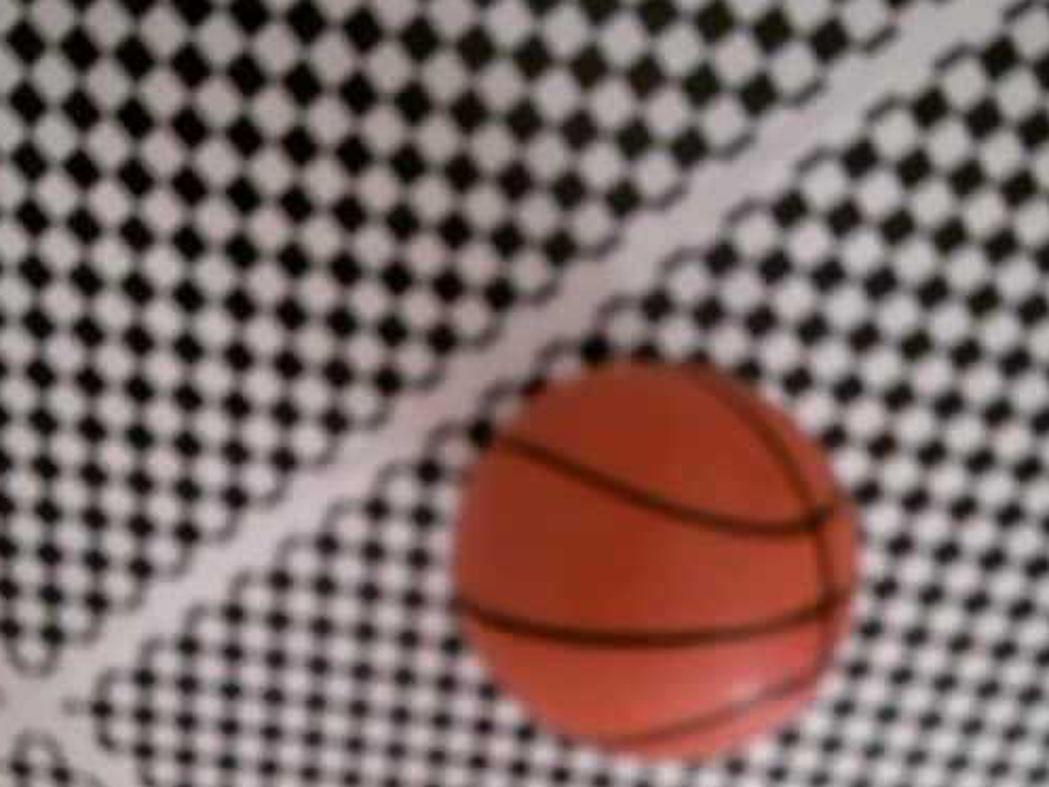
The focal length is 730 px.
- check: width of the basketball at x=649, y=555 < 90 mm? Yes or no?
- Yes.
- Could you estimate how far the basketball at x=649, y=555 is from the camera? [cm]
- Roughly 8.4 cm.
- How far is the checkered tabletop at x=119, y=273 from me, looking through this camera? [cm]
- Roughly 13.0 cm.
